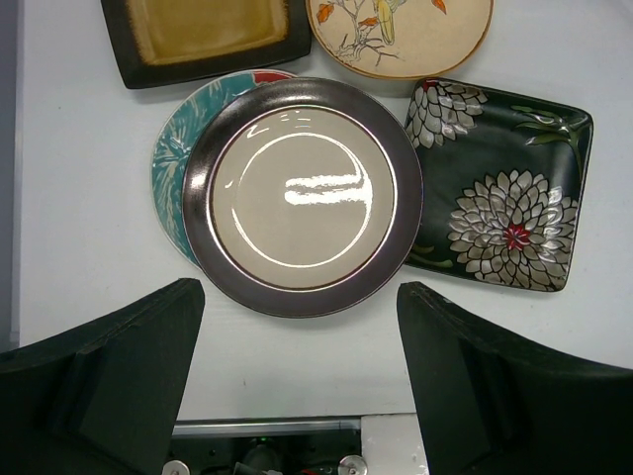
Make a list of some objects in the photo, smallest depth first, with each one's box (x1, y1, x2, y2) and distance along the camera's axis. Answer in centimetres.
teal round plate: [151, 69, 295, 266], 37.9 cm
brown rectangular plate: [102, 0, 312, 89], 39.1 cm
black square floral plate: [406, 79, 593, 291], 40.0 cm
beige plate with brown rim: [307, 0, 494, 79], 40.3 cm

